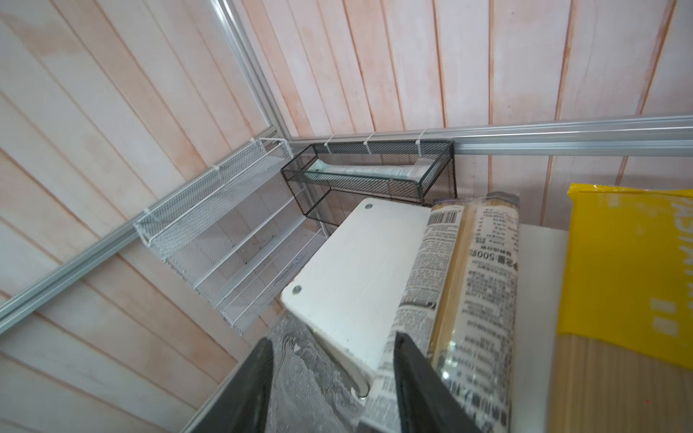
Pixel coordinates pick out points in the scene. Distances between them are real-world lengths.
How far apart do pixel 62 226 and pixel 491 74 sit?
0.739 m

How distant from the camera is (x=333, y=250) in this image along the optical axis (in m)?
0.327

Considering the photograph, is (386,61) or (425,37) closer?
(425,37)

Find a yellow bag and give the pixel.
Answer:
(630, 262)

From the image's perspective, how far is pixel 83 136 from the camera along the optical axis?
0.434 m

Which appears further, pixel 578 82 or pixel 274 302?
pixel 274 302

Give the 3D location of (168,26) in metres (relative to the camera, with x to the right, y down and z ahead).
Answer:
(-0.325, -0.354, 0.490)

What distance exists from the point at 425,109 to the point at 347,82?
0.534 feet

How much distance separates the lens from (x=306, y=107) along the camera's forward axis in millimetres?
589

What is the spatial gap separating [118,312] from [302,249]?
42.5 centimetres

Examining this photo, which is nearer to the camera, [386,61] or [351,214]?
[351,214]

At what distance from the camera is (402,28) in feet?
1.205

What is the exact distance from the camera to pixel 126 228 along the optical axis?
0.473 meters

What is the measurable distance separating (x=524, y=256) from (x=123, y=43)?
2.275 feet

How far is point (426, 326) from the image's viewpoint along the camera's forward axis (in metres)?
0.183

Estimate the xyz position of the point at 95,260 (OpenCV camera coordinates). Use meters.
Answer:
(-0.433, 0.084, 0.447)

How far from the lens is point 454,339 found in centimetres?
16.9

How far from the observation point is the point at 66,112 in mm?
415
